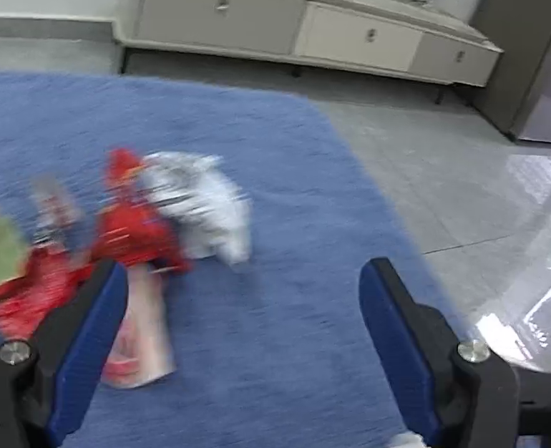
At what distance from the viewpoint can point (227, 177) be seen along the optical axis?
1.254ft

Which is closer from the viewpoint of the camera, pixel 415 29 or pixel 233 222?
pixel 233 222

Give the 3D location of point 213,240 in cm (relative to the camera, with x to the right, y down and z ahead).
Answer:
(-3.9, 1.0, 27.5)

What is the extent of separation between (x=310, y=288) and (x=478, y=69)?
6.943ft

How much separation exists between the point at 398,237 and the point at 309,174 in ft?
0.342

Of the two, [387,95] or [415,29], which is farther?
[387,95]

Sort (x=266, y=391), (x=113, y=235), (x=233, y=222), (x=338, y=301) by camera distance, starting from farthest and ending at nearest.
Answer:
1. (x=338, y=301)
2. (x=233, y=222)
3. (x=266, y=391)
4. (x=113, y=235)

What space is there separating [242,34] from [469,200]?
999 mm

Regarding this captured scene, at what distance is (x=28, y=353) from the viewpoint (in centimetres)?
7.5

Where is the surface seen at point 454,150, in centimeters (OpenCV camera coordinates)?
(75.9, -28.6, 173.4)

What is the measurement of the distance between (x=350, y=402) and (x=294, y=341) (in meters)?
0.055

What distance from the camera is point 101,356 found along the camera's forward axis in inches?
3.74

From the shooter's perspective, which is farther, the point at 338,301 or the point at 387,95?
the point at 387,95

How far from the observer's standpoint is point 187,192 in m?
0.295

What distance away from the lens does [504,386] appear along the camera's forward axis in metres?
0.073

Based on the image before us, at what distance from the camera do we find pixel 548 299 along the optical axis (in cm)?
117.1

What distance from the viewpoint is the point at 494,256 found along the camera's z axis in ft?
4.113

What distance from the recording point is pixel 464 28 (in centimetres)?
187.9

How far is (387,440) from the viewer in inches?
9.54

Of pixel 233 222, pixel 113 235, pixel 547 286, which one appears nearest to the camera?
pixel 113 235

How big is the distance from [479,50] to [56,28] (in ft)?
6.353

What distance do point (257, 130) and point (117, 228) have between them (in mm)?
250

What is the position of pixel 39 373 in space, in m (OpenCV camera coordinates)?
(-0.045, 0.031, 0.074)
